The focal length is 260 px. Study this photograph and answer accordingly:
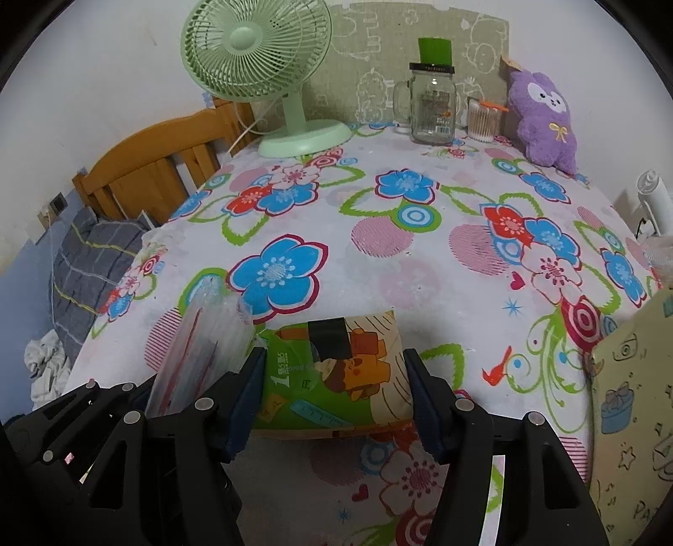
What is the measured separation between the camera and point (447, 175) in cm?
27.7

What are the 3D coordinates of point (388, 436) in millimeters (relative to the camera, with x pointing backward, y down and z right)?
(-117, 78, 28)

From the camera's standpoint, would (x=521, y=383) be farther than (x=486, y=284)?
No

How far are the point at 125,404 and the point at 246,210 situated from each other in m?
0.243

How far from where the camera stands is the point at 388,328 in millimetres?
113

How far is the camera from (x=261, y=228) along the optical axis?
0.249 metres

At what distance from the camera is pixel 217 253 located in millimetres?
234

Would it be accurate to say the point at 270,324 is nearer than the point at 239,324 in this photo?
No

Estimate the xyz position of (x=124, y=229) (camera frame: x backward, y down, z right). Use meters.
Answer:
(-0.638, -0.195, -0.700)

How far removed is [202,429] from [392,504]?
99 millimetres

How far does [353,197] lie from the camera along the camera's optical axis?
0.860 ft

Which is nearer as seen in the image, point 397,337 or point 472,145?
point 397,337

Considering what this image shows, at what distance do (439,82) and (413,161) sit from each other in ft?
0.478

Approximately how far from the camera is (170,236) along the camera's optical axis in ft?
0.903

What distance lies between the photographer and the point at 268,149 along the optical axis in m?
0.385

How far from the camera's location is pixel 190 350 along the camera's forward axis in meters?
0.110
